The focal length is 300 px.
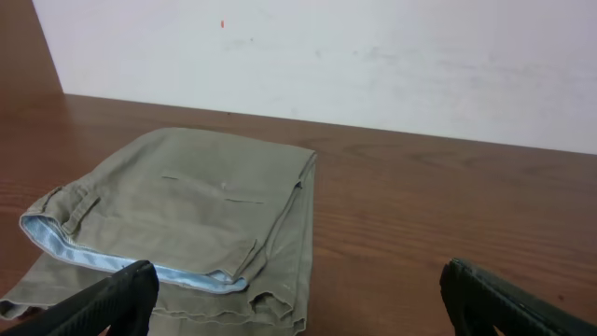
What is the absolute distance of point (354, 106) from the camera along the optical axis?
1.907 feet

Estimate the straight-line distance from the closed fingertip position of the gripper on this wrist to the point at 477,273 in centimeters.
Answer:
5.0

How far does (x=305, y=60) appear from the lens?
1.781 feet

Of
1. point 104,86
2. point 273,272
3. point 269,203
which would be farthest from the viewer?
point 104,86

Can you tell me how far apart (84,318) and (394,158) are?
0.493 metres

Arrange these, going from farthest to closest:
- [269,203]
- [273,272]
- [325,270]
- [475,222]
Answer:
[475,222], [269,203], [325,270], [273,272]

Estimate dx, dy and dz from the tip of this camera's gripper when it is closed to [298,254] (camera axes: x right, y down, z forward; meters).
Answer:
(-0.001, 0.052, 0.207)

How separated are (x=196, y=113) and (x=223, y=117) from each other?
0.184ft

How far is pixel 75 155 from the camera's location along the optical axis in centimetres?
43.4

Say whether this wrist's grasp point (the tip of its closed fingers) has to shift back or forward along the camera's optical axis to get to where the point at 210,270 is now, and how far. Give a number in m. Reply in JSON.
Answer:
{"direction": "forward", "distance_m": 0.156}

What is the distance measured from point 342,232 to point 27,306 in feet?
0.955

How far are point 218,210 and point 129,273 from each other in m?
0.248

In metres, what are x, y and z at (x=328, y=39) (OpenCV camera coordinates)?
(0.048, -0.223, 0.522)

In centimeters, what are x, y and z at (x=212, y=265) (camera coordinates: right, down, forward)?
(-7.6, 8.2, 25.7)

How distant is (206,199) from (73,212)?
0.121 m

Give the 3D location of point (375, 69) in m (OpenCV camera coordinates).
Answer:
(0.134, -0.178, 0.542)

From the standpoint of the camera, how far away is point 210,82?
1.902 feet

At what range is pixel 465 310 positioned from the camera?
0.084 m

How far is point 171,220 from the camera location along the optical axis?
0.298 metres

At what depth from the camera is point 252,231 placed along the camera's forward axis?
30.1 cm

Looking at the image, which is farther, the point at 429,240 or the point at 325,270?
the point at 429,240

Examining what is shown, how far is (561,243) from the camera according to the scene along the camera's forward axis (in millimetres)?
367

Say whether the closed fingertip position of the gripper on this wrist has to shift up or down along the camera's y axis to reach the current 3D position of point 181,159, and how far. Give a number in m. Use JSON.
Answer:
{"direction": "up", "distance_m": 0.046}

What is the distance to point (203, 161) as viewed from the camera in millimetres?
389

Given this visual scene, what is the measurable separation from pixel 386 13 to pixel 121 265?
50.7 centimetres

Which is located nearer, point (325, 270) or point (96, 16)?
point (325, 270)

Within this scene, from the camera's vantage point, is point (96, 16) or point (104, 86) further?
point (104, 86)
